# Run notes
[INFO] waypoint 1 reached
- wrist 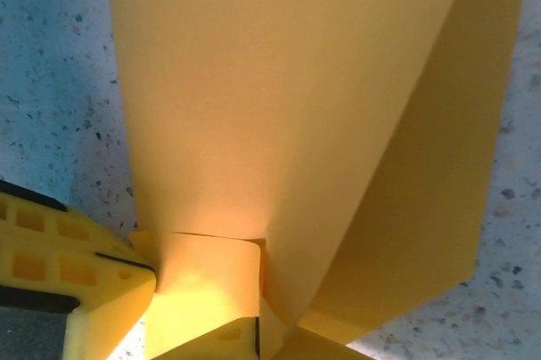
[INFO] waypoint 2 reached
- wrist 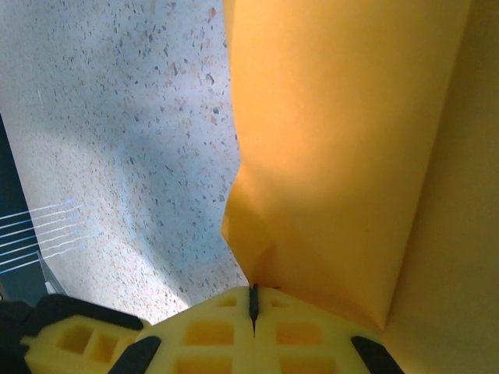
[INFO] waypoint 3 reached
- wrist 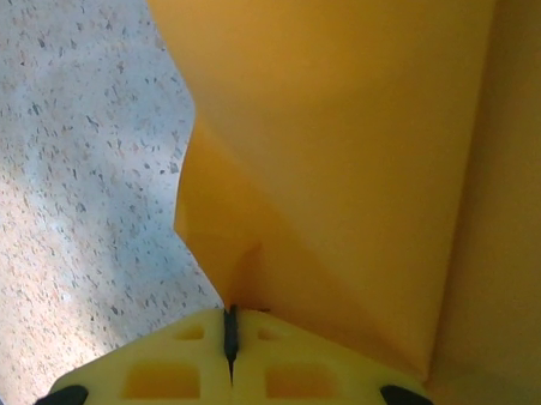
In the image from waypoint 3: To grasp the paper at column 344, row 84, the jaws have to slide right.
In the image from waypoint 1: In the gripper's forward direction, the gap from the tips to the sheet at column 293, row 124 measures 2 cm.
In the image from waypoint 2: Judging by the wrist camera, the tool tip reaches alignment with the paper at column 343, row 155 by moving up.
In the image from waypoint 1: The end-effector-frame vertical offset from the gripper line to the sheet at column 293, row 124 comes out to 5 cm up.
